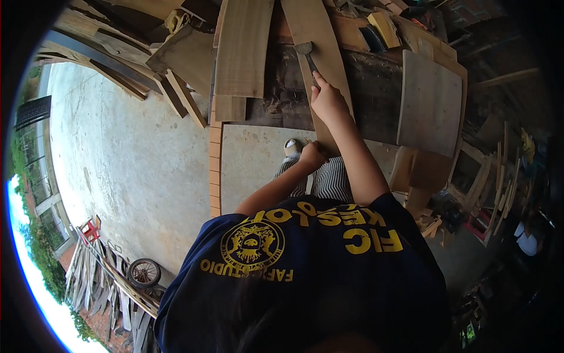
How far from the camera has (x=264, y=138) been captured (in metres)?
1.326

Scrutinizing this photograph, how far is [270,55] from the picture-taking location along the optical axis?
0.461 meters

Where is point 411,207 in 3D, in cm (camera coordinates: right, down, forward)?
(48.6, 11.6, 55.9)

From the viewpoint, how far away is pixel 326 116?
0.349 m

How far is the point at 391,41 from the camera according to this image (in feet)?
1.149

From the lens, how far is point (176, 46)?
1.736 feet

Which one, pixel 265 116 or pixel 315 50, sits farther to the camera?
pixel 265 116

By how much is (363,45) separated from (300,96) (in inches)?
10.74

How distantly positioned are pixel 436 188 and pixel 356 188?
0.434m

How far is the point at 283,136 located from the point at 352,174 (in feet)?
3.269

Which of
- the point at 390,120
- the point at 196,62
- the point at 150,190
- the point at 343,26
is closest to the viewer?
the point at 343,26

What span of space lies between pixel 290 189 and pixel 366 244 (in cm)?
25.9

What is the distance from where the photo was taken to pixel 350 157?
33.6 cm

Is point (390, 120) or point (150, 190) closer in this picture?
point (390, 120)

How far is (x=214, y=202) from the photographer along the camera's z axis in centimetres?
65.6

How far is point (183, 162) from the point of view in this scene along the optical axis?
1464 millimetres

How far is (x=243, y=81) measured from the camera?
46.2 centimetres

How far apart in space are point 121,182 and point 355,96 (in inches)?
102.60

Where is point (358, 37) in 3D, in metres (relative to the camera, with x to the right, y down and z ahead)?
(0.229, -0.431, 0.397)

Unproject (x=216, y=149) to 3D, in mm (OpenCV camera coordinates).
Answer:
(-226, -91, 569)

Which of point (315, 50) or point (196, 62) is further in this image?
point (196, 62)

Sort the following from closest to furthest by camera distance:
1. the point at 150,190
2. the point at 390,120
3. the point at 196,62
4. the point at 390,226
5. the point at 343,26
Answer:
the point at 390,226 < the point at 343,26 < the point at 390,120 < the point at 196,62 < the point at 150,190

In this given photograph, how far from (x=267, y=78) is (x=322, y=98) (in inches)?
9.14
